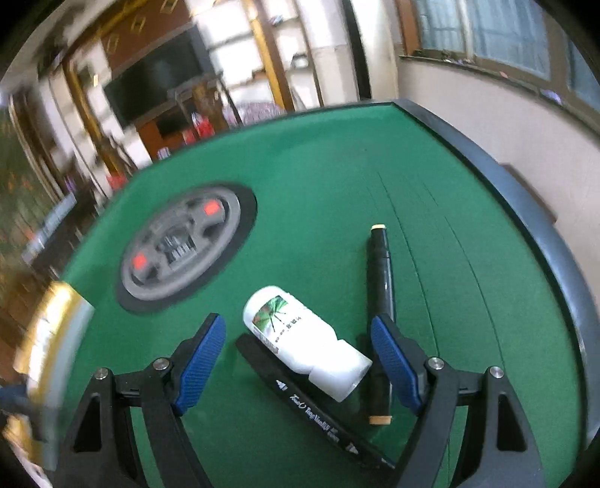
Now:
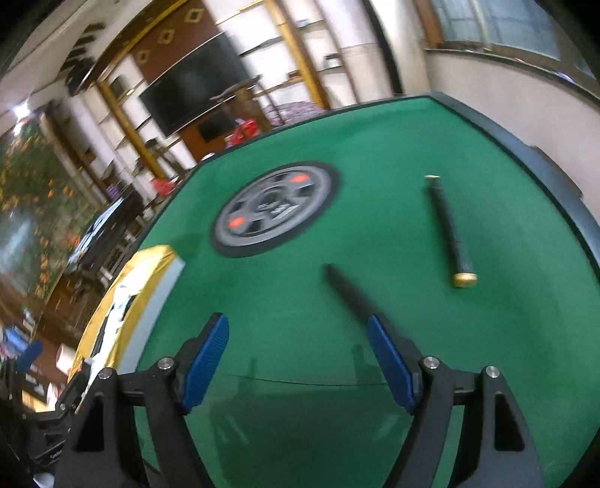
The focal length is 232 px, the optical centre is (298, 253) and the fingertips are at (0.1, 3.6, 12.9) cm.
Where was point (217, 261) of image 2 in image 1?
[116, 311]
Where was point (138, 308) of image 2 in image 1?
[51, 355]
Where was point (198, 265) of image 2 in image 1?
[102, 313]
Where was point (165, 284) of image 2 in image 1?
[70, 335]
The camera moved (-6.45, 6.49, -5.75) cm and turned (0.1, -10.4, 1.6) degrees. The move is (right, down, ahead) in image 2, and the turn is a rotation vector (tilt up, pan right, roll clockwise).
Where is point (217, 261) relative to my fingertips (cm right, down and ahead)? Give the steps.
In image 1: (116, 311)
Lens distortion: too large to triangulate
Estimated depth ≈ 29.7 cm
Right of the camera ≈ -10.9 cm
Down from the camera ≈ 1.1 cm
From the fingertips = (right, down, depth) - fingertips = (-10.9, 1.1, 29.7) - (0.1, 3.6, 12.9) = (-11.0, -2.5, 16.8) cm
Between the fingers? no
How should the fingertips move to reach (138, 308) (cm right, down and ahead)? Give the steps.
In image 1: (51, 355)
Lens distortion: too large to triangulate
Estimated depth ≈ 23.7 cm
Right of the camera ≈ -20.3 cm
Down from the camera ≈ 7.1 cm
From the fingertips = (right, down, depth) - fingertips = (-20.3, 7.1, 23.7) - (0.1, 3.6, 12.9) = (-20.4, 3.5, 10.8) cm
Between the fingers? no
